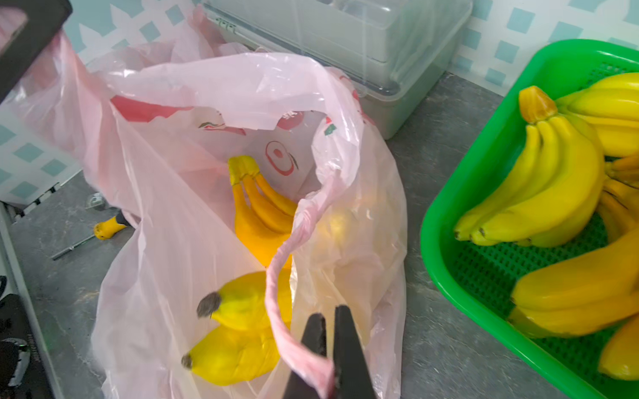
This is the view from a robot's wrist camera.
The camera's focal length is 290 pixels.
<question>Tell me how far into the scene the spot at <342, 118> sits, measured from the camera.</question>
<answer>Estimated at 17.0 cm.</answer>
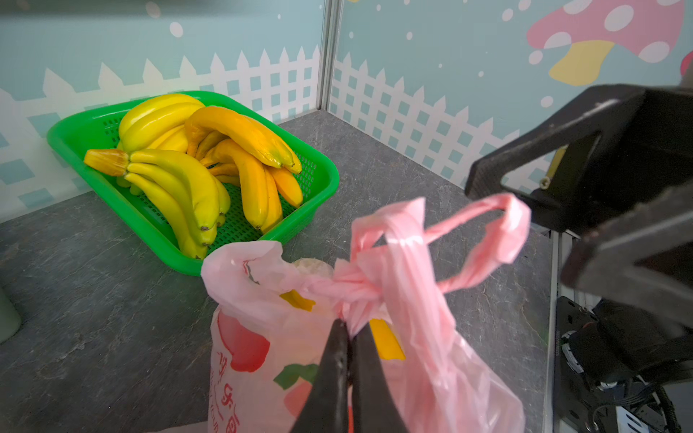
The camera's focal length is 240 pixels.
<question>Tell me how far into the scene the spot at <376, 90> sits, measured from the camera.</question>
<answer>Estimated at 70.0 cm.</answer>
